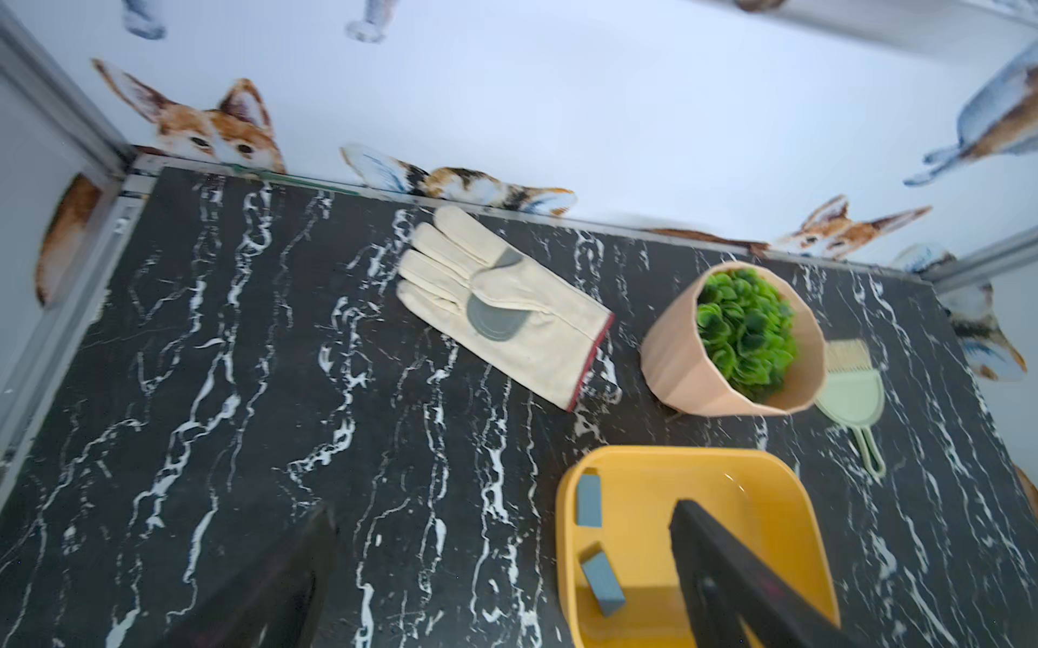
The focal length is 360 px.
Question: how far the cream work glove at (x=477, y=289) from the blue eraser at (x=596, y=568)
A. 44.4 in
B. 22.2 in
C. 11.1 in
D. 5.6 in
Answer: C

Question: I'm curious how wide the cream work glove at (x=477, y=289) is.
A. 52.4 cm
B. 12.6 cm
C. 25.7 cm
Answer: B

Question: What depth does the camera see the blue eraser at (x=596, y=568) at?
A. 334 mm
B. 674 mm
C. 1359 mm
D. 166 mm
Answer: A

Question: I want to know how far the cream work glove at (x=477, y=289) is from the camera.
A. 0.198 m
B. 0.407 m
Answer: B

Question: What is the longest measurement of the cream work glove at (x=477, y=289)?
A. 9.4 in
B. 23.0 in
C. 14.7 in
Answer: A

